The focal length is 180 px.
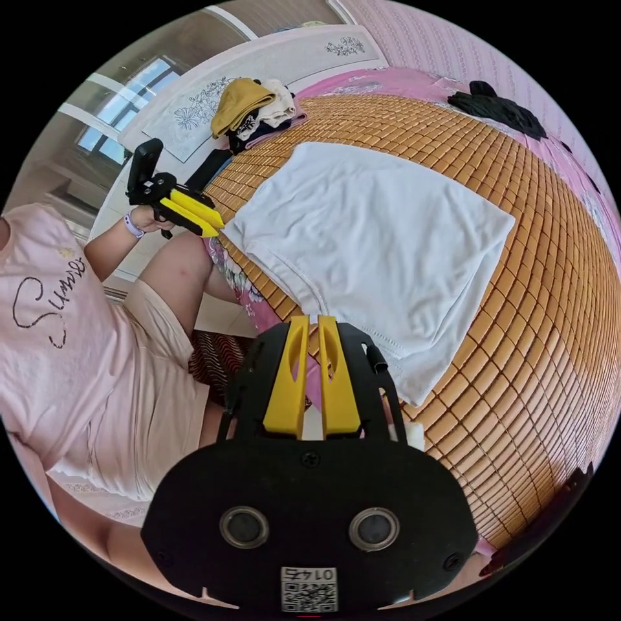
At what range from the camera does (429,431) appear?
15.9cm

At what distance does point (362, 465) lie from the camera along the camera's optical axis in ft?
0.135

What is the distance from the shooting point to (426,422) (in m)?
0.164

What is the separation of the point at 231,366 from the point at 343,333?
17.01 inches

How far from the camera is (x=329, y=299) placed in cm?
24.0

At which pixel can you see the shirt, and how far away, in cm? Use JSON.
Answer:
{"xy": [376, 239], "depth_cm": 23.0}

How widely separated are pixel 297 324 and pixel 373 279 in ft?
0.512

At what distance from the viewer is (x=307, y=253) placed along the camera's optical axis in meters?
0.268

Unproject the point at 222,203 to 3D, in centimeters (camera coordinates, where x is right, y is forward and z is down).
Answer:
(-24.9, 43.5, -32.6)

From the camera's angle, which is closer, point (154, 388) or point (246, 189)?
point (154, 388)

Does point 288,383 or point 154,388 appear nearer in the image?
point 288,383

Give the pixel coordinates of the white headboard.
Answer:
(194, 98)

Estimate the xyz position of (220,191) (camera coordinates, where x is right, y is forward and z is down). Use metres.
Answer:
(-0.286, 0.473, -0.408)

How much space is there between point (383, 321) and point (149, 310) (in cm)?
46.7

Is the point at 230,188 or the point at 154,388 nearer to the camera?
the point at 154,388

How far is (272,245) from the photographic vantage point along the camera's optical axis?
11.80 inches

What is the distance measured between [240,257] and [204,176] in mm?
595

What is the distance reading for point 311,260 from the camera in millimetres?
262

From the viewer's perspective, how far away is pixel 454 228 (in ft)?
0.612
